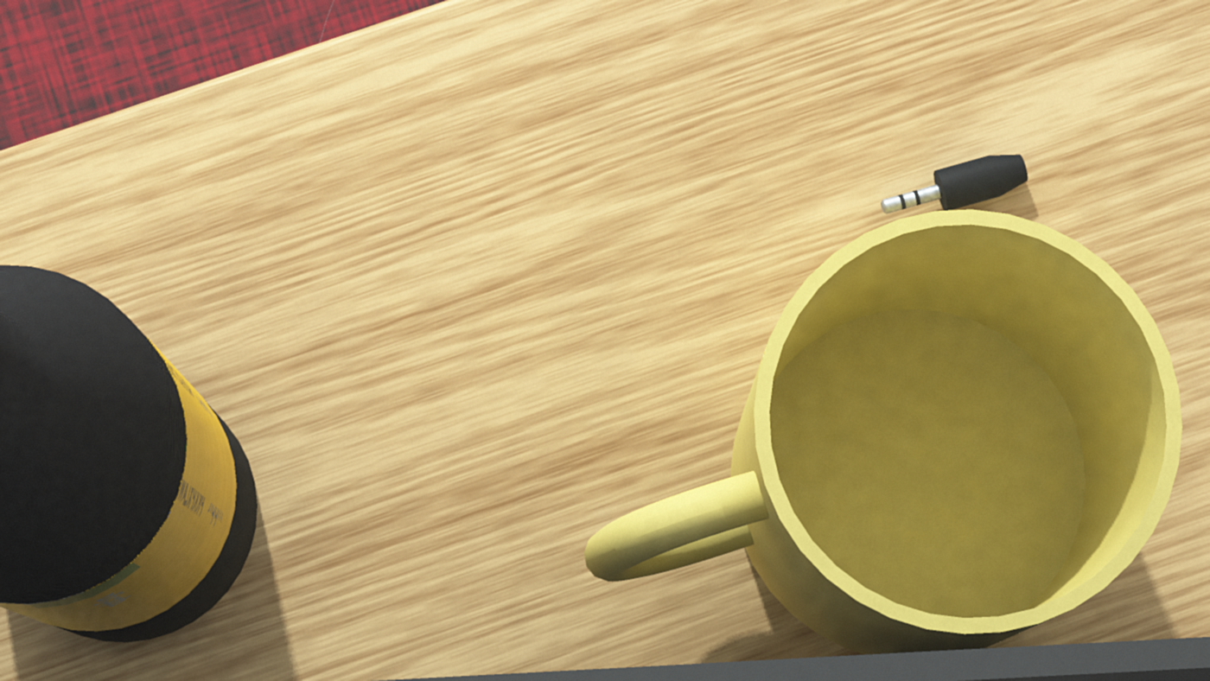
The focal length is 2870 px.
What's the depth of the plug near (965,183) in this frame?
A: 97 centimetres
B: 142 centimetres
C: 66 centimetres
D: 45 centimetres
C
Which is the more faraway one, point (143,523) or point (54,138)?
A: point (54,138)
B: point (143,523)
A
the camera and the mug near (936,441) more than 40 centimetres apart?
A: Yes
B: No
A
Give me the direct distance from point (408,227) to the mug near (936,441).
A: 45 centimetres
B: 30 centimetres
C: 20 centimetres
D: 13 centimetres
D
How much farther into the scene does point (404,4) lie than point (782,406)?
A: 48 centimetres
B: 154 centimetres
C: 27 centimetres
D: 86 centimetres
D
